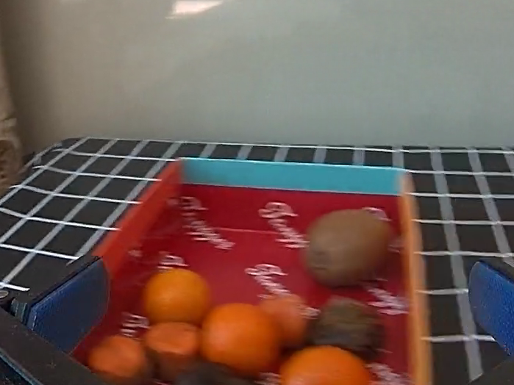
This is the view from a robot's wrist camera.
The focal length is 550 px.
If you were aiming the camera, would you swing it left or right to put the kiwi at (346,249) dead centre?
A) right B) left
A) right
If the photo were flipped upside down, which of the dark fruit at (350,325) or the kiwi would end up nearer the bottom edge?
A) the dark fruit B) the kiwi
B) the kiwi
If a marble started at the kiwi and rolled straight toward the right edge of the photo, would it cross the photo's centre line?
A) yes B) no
B) no
